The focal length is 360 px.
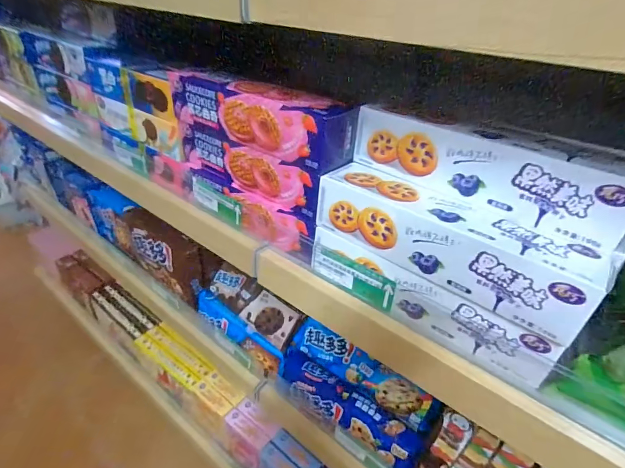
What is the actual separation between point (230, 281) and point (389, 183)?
0.391m

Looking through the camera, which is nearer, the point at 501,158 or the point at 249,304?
the point at 501,158

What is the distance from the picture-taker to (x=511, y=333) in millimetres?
284

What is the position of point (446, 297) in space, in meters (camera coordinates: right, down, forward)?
(0.115, 0.055, 0.306)

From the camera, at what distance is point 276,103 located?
334 millimetres

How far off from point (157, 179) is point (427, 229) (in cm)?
40.4

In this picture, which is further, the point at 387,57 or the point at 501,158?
the point at 387,57

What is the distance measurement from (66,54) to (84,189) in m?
0.312

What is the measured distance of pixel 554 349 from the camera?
26.8 centimetres

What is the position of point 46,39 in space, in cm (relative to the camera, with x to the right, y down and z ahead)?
(-45.2, -33.0, 60.6)

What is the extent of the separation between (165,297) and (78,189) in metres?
0.345

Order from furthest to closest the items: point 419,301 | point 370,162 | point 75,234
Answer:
point 75,234 > point 370,162 > point 419,301

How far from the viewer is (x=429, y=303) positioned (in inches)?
12.57

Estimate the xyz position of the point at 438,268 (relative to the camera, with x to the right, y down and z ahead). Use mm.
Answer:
(105, 29, 297)

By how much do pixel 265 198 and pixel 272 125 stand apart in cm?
9.0

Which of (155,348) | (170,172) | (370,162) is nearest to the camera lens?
(370,162)

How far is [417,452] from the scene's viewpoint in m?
0.441

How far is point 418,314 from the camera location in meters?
0.331

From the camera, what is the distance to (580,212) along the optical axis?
0.851ft

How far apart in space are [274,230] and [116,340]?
71.5cm

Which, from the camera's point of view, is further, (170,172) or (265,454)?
(265,454)

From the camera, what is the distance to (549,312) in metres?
0.252

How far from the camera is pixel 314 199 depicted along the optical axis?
1.174ft
